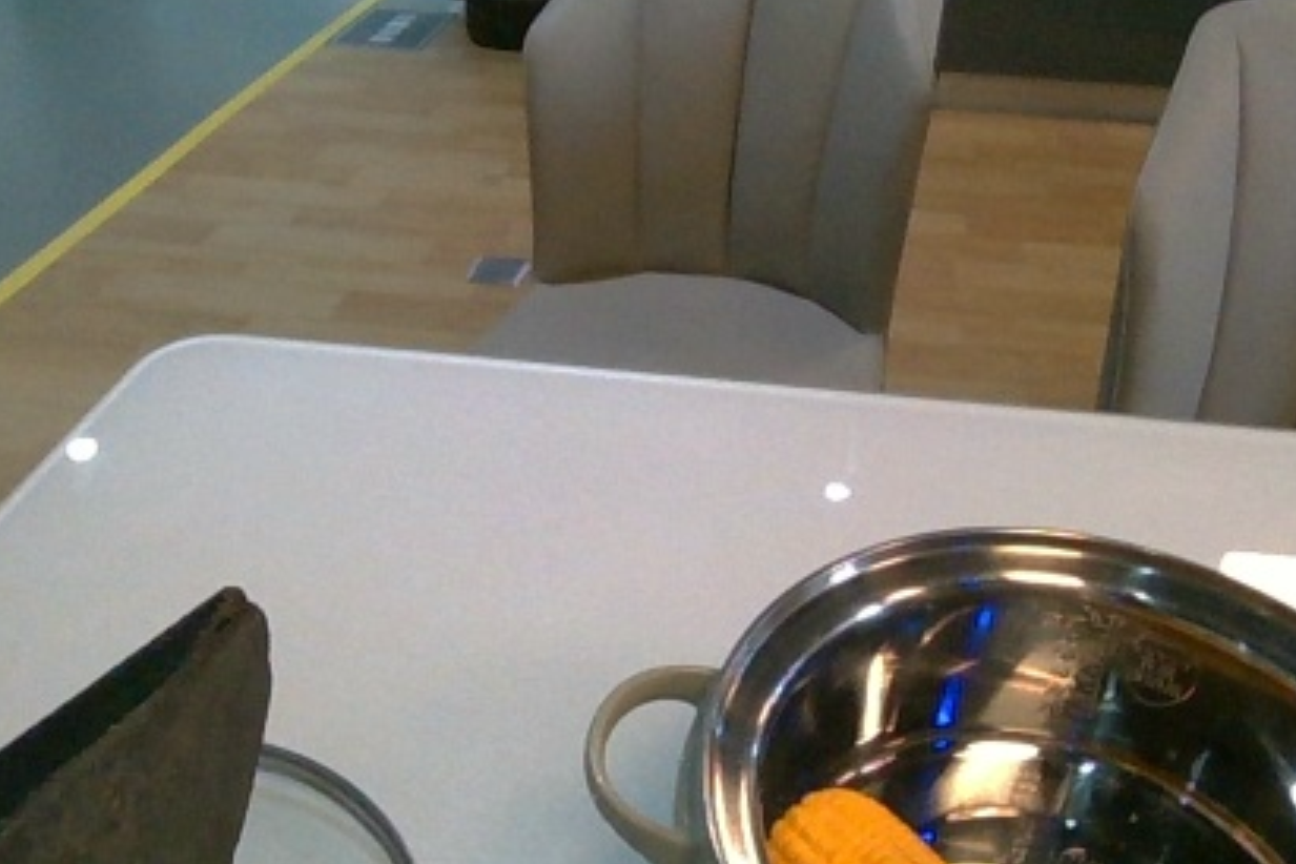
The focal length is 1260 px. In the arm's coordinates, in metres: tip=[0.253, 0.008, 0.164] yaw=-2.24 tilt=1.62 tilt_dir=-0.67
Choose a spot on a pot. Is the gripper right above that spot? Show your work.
Pot: at (1048, 619)
Going straight down, the gripper lands: below the image
Error right in the image ≈ 0.135 m
Error up in the image ≈ 0.279 m
Image right, in the arm's axes = (cos(yaw), sin(yaw)) = (cos(-2.24), sin(-2.24)) = (-0.620, -0.784)
Image up, in the arm's axes = (-sin(yaw), cos(yaw)) = (0.784, -0.620)
Move = error right × image right + error up × image up = 0.135 × (-0.620, -0.784) + 0.279 × (0.784, -0.620) = (0.135, -0.279) m
Goal = tip + move = (0.253, 0.008) + (0.135, -0.279) = (0.388, -0.271) m
Length of the move = √(0.135² + (-0.279)²) = 0.310 m
Lined up (within 0.02 m)? 0.310 ≥ 0.02, so no
